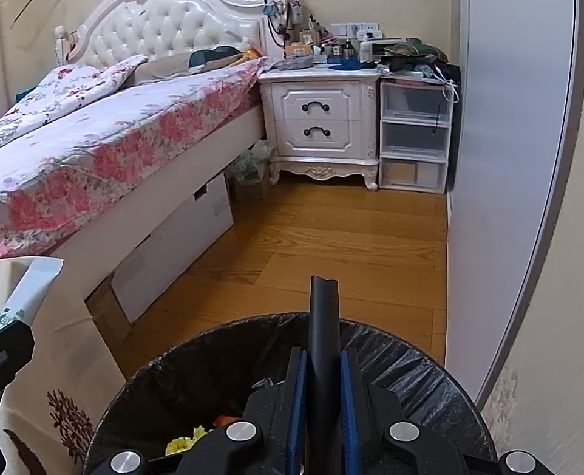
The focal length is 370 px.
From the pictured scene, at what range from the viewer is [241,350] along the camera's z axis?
30.6 cm

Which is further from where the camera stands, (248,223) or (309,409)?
(248,223)

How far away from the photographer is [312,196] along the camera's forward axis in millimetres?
1749

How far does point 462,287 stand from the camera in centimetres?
80.1

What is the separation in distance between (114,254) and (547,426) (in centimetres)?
103.3

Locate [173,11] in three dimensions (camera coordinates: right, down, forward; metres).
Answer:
(-0.736, -1.370, 1.887)

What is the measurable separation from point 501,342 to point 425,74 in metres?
1.38

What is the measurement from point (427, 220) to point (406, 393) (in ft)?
4.44

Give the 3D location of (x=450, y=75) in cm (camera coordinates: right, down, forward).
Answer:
(69.4, -74.6, 147.0)

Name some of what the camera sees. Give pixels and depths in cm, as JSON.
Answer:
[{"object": "open bin", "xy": [420, 379], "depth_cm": 24.0}]

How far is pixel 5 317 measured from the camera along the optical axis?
0.13 m

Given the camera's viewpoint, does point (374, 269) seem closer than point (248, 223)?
Yes

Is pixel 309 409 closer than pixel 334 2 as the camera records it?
Yes

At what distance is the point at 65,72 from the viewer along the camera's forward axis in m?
2.04

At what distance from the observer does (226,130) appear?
4.782 feet

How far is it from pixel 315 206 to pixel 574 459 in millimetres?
1546

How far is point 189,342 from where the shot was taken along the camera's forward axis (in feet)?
0.96

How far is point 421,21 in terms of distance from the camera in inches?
63.49
